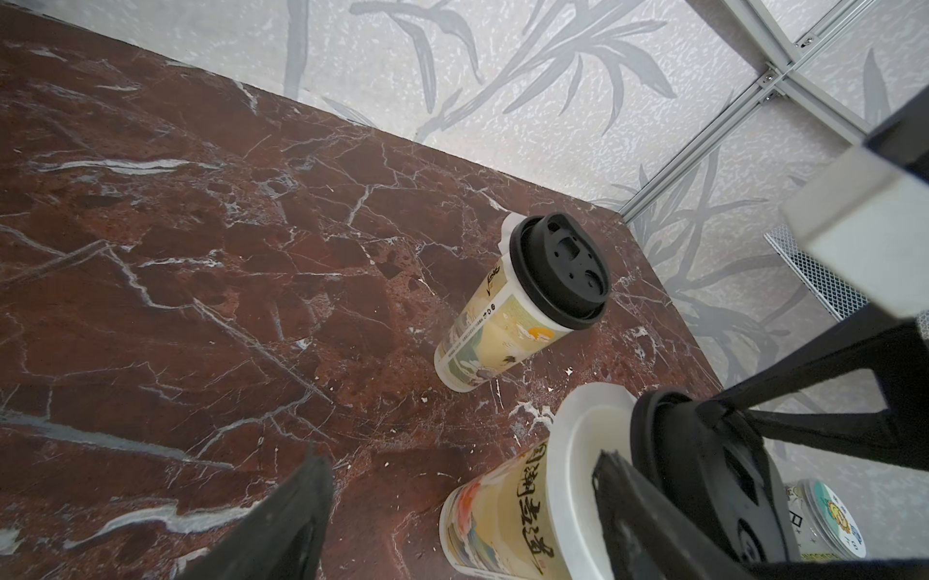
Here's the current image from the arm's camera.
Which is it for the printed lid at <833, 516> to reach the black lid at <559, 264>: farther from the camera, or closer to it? Closer
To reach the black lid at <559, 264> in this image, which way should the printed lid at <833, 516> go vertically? Up
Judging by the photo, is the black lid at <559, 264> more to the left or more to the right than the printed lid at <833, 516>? Left
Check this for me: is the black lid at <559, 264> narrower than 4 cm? Nope
